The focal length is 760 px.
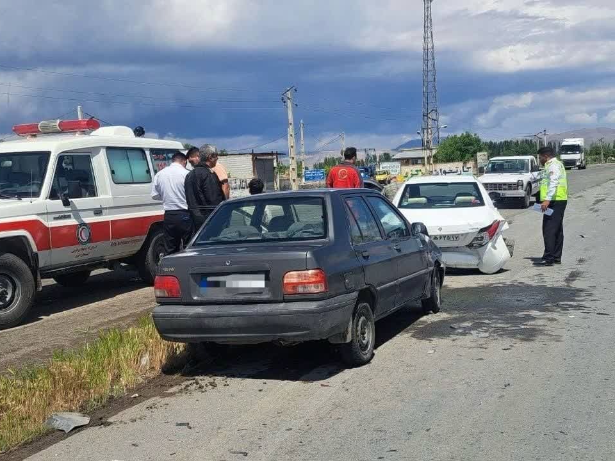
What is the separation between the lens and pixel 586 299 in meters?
9.02

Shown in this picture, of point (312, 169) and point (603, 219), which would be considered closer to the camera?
point (603, 219)

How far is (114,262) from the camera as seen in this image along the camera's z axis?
34.7 feet

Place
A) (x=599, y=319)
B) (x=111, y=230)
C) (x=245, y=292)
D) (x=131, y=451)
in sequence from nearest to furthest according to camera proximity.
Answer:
(x=131, y=451)
(x=245, y=292)
(x=599, y=319)
(x=111, y=230)

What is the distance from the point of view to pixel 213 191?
9.83 meters

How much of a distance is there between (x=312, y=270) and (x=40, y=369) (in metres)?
2.24

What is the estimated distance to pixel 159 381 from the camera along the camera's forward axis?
632 cm

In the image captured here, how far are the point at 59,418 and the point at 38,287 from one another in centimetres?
399

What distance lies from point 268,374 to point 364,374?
2.67 ft

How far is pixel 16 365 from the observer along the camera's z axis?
22.5 feet

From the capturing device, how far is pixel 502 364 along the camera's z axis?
6306mm

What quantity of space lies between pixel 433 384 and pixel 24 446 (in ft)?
9.70

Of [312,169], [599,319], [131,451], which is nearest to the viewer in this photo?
[131,451]

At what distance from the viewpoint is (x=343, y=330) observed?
6109 mm

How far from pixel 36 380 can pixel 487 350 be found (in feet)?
12.5

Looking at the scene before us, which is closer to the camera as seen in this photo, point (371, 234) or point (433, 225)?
point (371, 234)

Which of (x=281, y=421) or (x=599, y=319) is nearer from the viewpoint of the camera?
(x=281, y=421)

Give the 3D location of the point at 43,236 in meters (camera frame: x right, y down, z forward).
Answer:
(-3.15, 0.07, 9.04)

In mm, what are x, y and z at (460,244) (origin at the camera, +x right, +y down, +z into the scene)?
(2201, 198, 10887)

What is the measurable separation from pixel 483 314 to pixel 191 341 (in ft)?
12.0

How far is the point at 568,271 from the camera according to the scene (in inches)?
448

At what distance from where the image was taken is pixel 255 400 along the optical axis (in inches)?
222

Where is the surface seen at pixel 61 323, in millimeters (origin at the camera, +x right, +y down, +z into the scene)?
(-2891, 1087, 8880)
